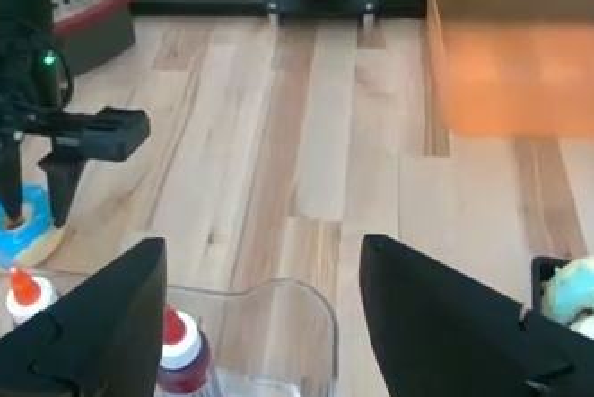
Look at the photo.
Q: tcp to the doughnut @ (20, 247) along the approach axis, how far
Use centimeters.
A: 31.5 cm
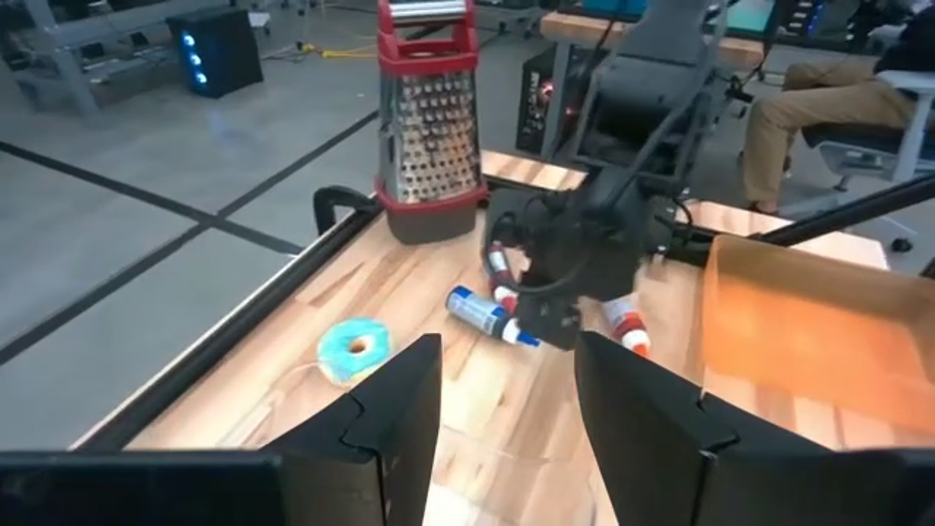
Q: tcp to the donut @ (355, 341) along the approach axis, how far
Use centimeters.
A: 36.2 cm
